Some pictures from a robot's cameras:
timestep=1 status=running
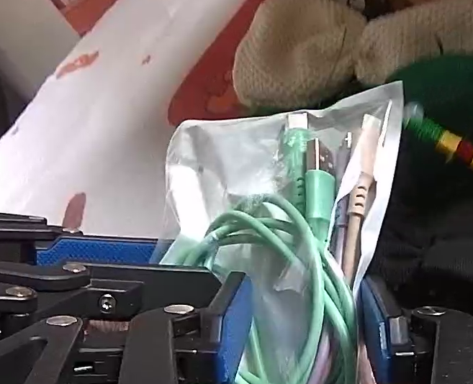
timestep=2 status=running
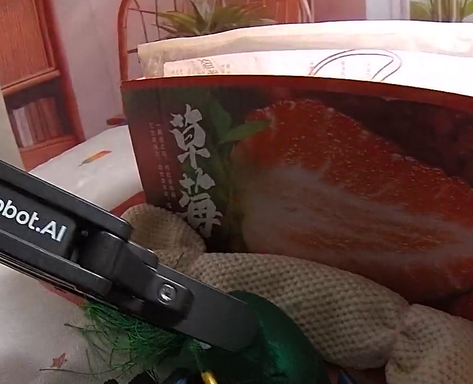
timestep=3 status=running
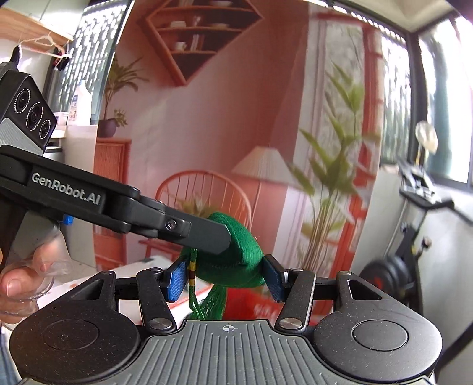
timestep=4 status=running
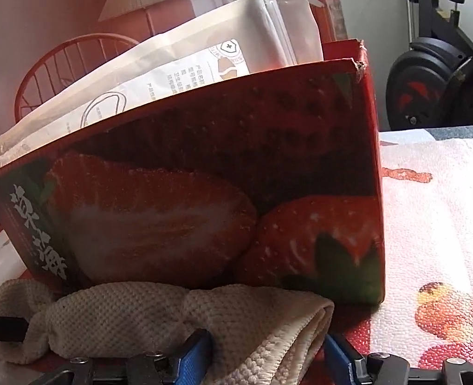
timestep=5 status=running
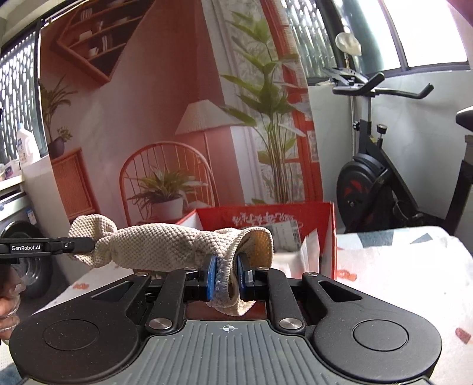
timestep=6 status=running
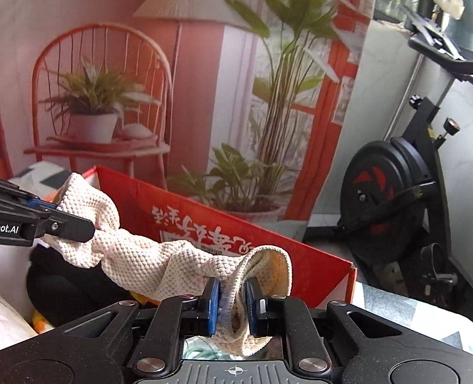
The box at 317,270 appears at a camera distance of 23.9 centimeters.
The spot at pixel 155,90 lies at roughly 66.2 centimeters from the camera.
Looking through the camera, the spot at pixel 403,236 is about 80.4 centimeters away.
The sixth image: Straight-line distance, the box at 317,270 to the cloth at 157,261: 14.6 centimeters.
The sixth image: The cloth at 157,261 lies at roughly 17.2 centimeters from the camera.
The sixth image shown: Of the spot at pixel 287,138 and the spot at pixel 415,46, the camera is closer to the spot at pixel 415,46.
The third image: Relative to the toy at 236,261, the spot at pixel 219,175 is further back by 71.5 centimeters.
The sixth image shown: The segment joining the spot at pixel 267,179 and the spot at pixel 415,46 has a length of 59.7 centimeters.
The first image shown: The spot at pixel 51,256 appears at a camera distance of 20.3 centimeters.
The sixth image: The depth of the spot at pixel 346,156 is 119.5 centimeters.
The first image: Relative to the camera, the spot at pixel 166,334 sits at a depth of 9.3 centimeters.
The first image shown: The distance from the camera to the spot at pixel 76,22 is 103.2 centimeters.
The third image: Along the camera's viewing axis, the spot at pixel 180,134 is 82.6 centimeters out.
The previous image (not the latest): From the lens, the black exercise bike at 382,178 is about 81.8 centimeters away.
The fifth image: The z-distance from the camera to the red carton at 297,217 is 42.0 centimeters.
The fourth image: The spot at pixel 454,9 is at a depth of 73.1 centimeters.
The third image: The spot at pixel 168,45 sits 74.1 centimeters from the camera.
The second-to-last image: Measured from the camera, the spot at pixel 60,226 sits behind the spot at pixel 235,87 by 34.8 centimeters.
